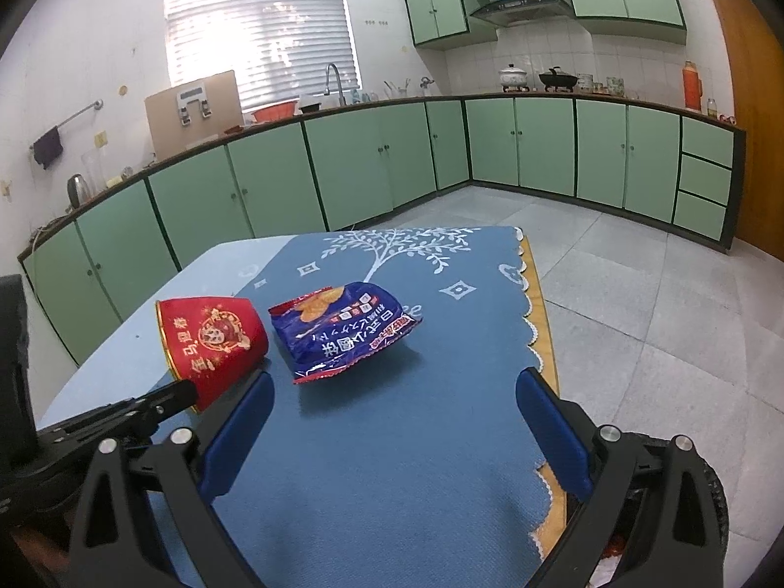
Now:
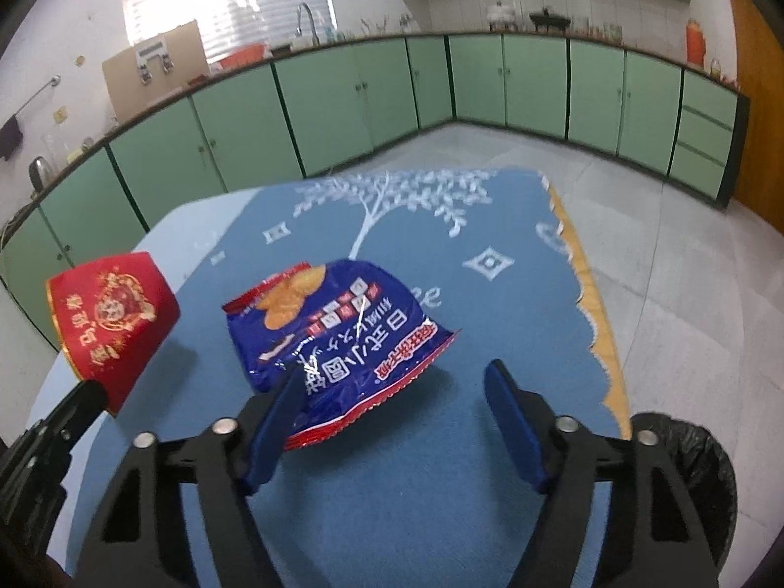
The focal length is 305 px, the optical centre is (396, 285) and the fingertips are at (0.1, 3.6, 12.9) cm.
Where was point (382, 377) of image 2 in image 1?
[374, 347]
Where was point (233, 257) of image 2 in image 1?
[273, 283]
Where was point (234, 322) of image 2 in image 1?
[277, 318]
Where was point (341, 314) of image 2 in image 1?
[352, 313]
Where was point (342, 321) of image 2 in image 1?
[352, 317]
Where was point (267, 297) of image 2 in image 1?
[302, 304]
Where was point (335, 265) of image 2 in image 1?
[351, 285]
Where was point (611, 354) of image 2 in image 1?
[548, 351]
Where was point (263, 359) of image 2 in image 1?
[298, 337]
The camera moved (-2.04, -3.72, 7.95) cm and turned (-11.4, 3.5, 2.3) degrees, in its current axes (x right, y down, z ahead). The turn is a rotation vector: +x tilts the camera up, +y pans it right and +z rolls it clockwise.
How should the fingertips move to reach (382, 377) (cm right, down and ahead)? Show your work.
In image 1: (374, 347)
Lens distortion: small
Without the rotation = (374, 347) rotated by (11.4, -3.5, -2.3) degrees = (357, 287)
Shift in y = 287 - 377 = -90 px
Pixels from centre = 287 - 285 = 2 px
Depth = (focal length * move down - pixels from centre * move ahead) / shift = (305 * (-3.72) - 2 * 7.95) / (-90) = (-1134.6 - 15.9) / (-90) = -1150.5 / (-90) = 12.8 cm
Right of the camera = (x - centre x) * depth / focal length = (382 - 396) * 12.8 / 305 = -0.6 cm
Down from the camera = (y - centre y) * depth / focal length = (377 - 285) * 12.8 / 305 = 3.9 cm
Offset = (right, down, depth) - fingertips = (-0.6, 3.9, 12.8) - (0.1, 3.6, 12.9) = (-0.7, 0.3, -0.1) cm
Between the fingers? yes
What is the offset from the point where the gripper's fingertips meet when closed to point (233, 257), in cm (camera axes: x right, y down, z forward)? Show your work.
In image 1: (273, 283)
Lens distortion: too large to triangulate
Estimated depth: about 24.9 cm
Right of the camera: about -14.9 cm
Down from the camera: about -2.6 cm
Offset = (right, down, depth) - fingertips = (-14.9, -2.6, 24.9) - (0.1, 3.6, 12.9) = (-15.0, -6.2, 12.0) cm
Between the fingers? no
